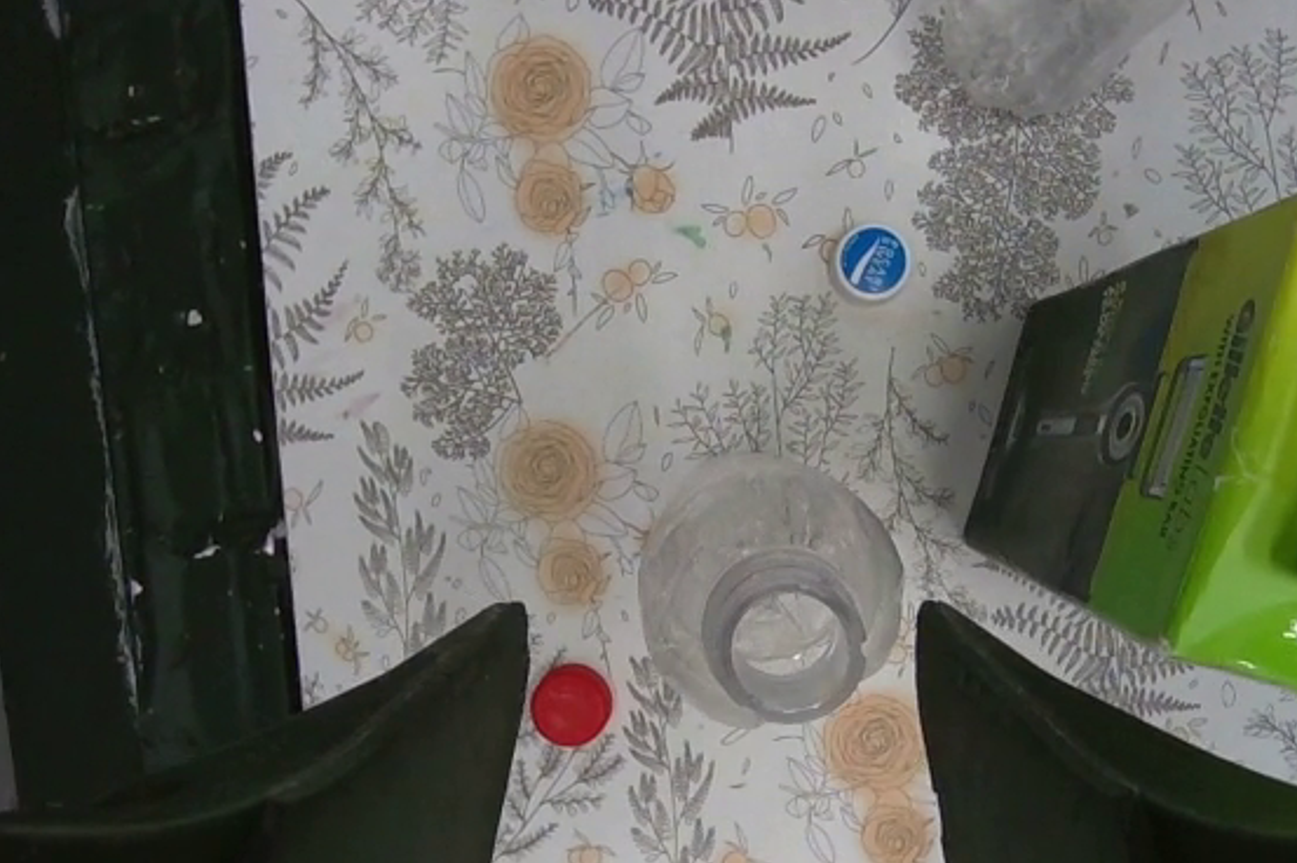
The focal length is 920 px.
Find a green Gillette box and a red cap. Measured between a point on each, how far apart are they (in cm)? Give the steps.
Green Gillette box: at (1234, 451), depth ≈ 18.3 cm
Red cap: at (568, 707), depth ≈ 36.5 cm
Offset across the image ≈ 18.8 cm
Depth offset = 36.5 - 18.3 = 18.2 cm
Straight-line distance = sqrt(offset across the image^2 + depth offset^2) = sqrt(18.8^2 + 18.2^2) = 26.2 cm
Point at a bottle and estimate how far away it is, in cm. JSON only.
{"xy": [1042, 10], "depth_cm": 34.9}
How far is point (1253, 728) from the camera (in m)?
0.375
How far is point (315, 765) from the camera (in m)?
0.082
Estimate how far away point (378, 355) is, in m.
0.363
